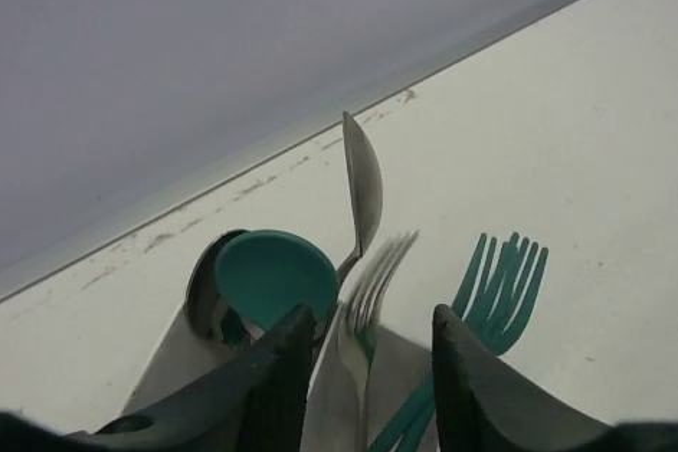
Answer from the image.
Does reaching the teal spoon at (271, 279) mean moving the hand left or right? Left.
Would the hand remain short of the silver fork at (357, 341) following a 1.8 centimetres forward move along its axis? Yes.
How far in front of the end effector tip, along its axis, is the silver spoon at (363, 183)? In centimetres, please. A rough figure will do. About 6 centimetres.
gripper pushed 2 centimetres where it points... still short of the teal spoon at (271, 279)? Yes.
